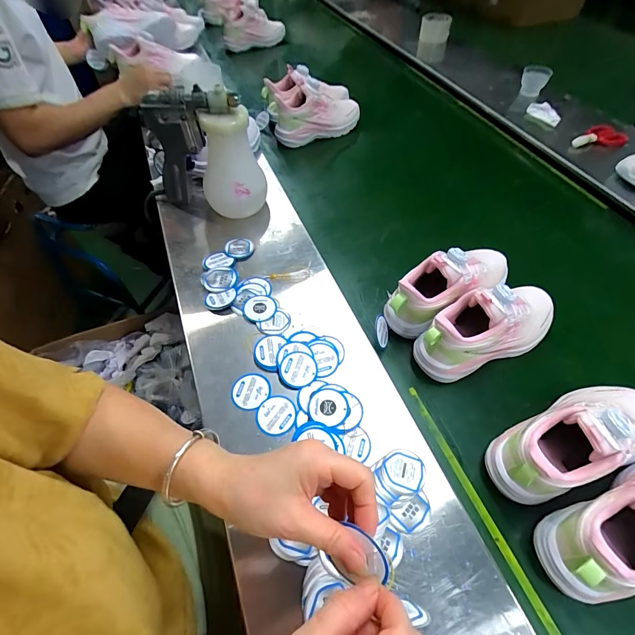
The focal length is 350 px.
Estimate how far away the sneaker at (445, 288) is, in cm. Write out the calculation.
Edges: (387, 324), (503, 254)
Physical size across the line of sight ~ 19.7 cm
Size in pixels = sqrt((503 - 387)**2 + (324 - 254)**2) = 135 px
Depth = focal length * physical size / size in pixels = 350 * 19.7 / 135 = 51.1 cm
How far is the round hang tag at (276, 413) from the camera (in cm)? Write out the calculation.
Edges: (275, 395), (275, 436)
Physical size across the line of sight ~ 4.9 cm
Size in pixels = 436 - 395 = 41 px
Depth = focal length * physical size / size in pixels = 350 * 4.9 / 41 = 41.8 cm
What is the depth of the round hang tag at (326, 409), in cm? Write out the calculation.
Edges: (308, 406), (349, 406)
Physical size across the line of sight ~ 5.0 cm
Size in pixels = 349 - 308 = 41 px
Depth = focal length * physical size / size in pixels = 350 * 5.0 / 41 = 42.7 cm
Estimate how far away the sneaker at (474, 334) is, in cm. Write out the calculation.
Edges: (413, 357), (552, 301)
Physical size across the line of sight ~ 20.0 cm
Size in pixels = sqrt((552 - 413)**2 + (357 - 301)**2) = 150 px
Depth = focal length * physical size / size in pixels = 350 * 20.0 / 150 = 46.7 cm
